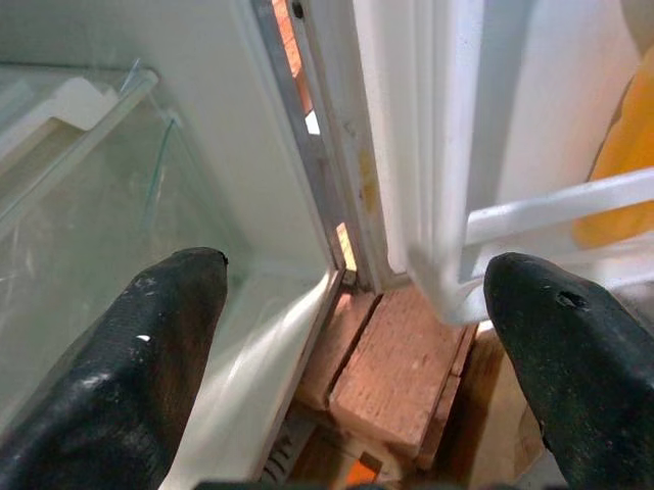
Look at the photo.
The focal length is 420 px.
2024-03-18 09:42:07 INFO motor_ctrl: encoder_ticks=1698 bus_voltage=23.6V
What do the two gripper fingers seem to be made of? Dark rubber or plastic
Depth of point (559, 49) from the viewer? Reply in plain English. The picture puts point (559, 49) at a depth of 23cm.
Estimate depth: the bricks at (393, 372). Reply in plain English. The distance between the lens and the bricks at (393, 372) is 39cm.
Let me know the depth of point (79, 387). Reply in plain English. The distance from the camera to point (79, 387) is 5cm.
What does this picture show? It looks like an open fridge seen from between two dark gripper fingers, with a clear shelf or drawer on the left, a white door with a rack on the right, and reddish brick-like blocks below.
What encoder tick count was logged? The logged encoder count was 1698 ticks.
Does point (388, 191) lie beyond 37cm of the camera? True or false? false
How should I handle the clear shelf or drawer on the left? Move it slowly and support it evenly, since it could crack if knocked or forced.
